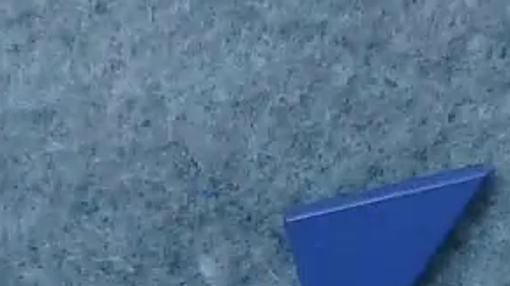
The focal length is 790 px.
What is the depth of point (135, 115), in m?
0.187
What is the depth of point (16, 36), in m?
0.185
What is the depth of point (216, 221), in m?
0.192
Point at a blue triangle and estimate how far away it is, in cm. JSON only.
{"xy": [364, 248], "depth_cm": 18.0}
